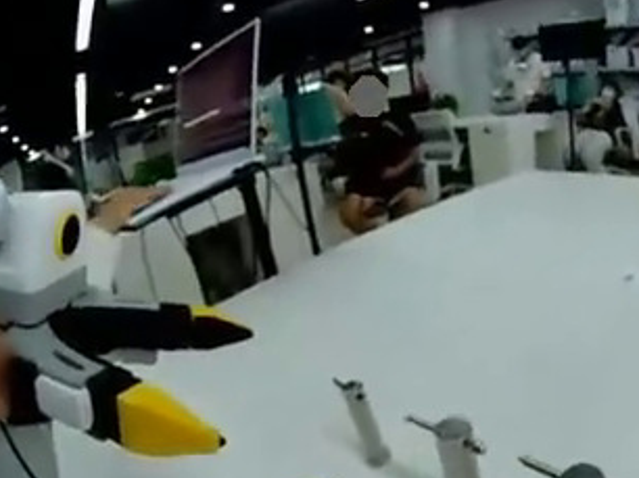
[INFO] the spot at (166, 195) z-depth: 0.69m
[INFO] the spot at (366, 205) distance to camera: 2.34m
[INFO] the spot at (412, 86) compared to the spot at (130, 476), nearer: The spot at (130, 476)
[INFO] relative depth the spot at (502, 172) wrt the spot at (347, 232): 0.92m
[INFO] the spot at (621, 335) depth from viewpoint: 0.31m
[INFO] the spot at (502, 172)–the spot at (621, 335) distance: 3.32m
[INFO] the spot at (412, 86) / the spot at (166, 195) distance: 5.58m
